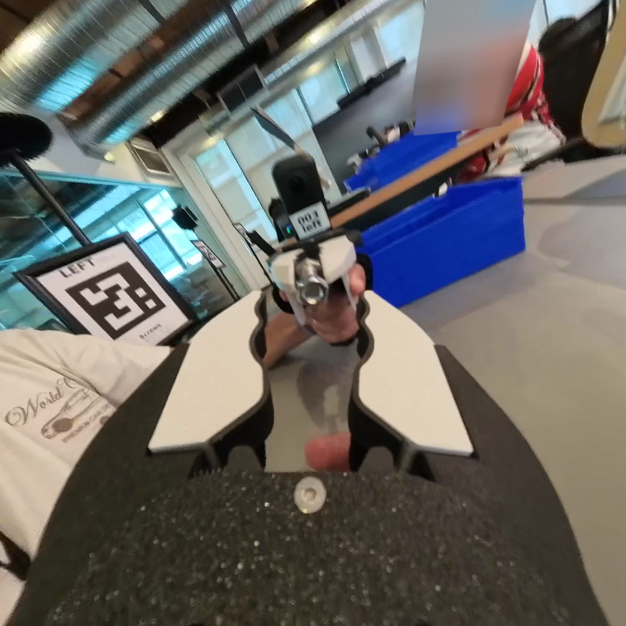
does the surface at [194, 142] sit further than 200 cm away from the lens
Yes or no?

yes

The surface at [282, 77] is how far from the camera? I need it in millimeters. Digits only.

3712

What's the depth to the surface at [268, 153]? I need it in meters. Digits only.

4.624

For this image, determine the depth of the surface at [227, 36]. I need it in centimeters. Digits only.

253.6

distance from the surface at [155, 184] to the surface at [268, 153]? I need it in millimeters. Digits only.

1940

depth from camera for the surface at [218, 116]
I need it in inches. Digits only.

153.2

